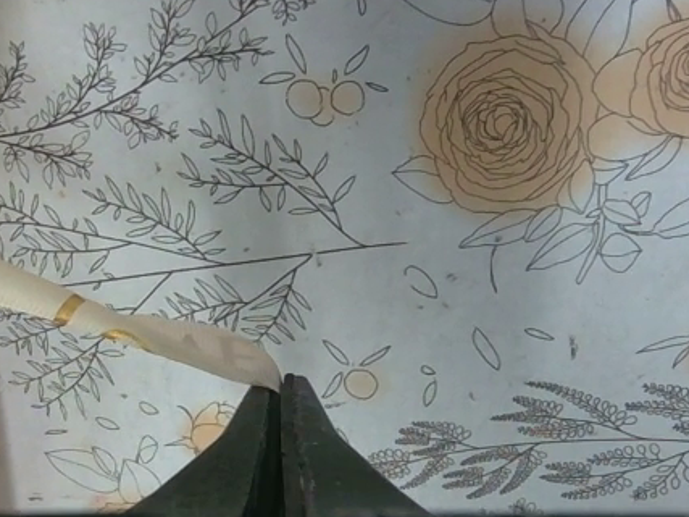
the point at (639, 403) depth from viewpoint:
18.3 cm
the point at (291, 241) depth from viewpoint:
18.4 cm
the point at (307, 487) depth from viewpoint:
8.5 cm
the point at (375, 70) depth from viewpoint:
17.0 cm
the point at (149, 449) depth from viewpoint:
20.7 cm
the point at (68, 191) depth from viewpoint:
18.8 cm
